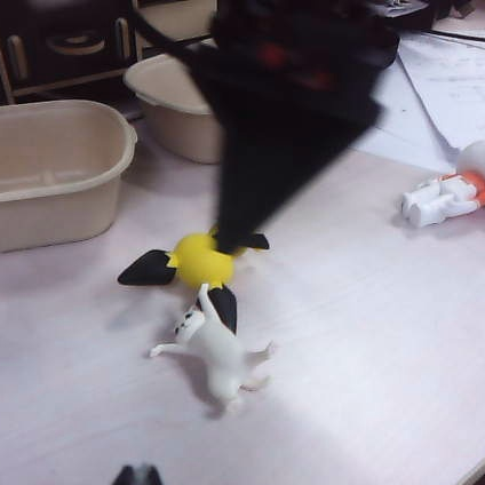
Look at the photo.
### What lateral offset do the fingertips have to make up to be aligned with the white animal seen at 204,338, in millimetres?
13 mm to the right

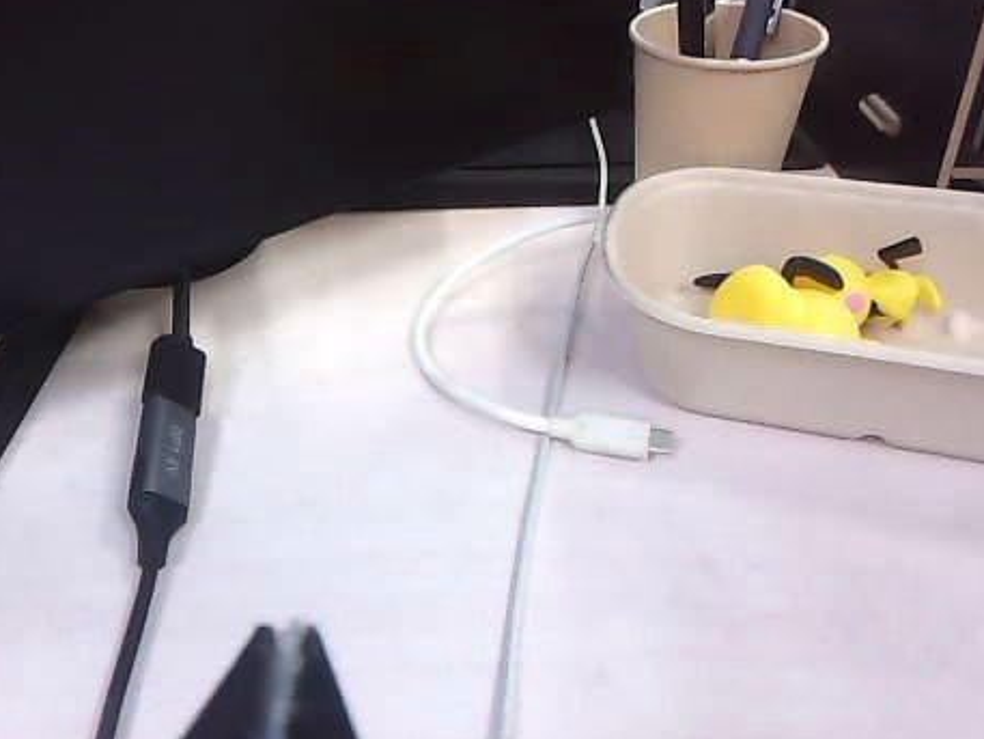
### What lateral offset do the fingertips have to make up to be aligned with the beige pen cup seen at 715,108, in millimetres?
133 mm to the right

